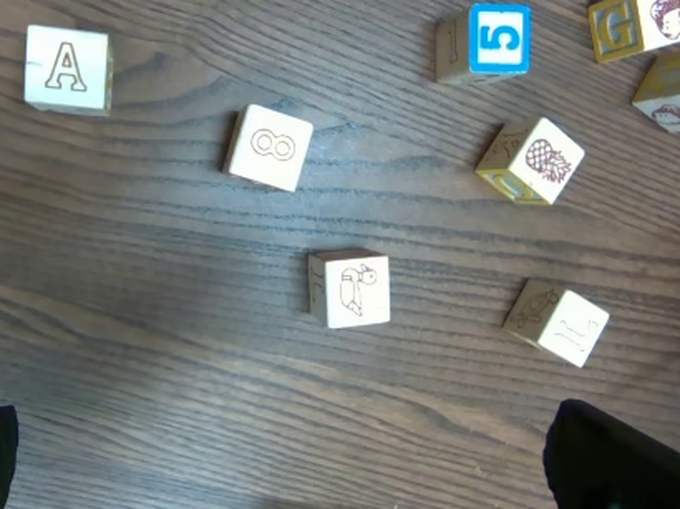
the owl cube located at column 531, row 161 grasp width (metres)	0.039
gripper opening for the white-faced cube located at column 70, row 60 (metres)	0.032
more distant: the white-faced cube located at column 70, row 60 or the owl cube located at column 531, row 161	owl cube
